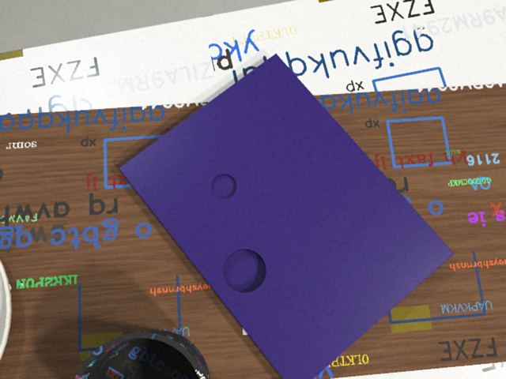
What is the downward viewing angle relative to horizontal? ~77°.
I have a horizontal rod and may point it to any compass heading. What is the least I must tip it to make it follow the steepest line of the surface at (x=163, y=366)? ~0°.
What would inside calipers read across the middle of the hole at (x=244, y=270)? ~1.2 inches.
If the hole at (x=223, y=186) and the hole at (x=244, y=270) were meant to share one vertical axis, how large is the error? ~2.6 inches.
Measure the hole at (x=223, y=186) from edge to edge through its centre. ~0.8 inches.
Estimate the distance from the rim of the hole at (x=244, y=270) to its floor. ~0.3 inches.
